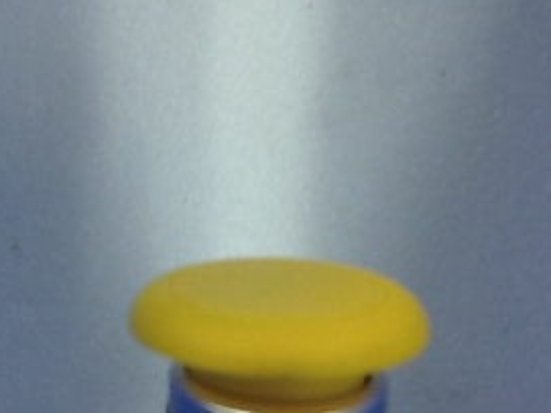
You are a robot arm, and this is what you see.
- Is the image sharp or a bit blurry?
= A bit blurry
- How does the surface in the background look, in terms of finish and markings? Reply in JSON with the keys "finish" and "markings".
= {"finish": "slightly shiny, with a pale vertical streak of light", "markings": "a few small dark specks"}
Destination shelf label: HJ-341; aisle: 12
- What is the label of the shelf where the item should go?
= The item should go to the shelf labelled HJ-341.
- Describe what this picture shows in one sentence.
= A rounded yellow cap-like object sits on top of something with a blue rim, in front of a grey-blue surface.
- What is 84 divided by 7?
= It's 12
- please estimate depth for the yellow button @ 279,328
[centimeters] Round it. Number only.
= 13
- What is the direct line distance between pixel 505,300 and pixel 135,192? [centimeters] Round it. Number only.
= 8
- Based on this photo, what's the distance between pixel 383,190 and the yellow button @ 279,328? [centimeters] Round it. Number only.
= 7
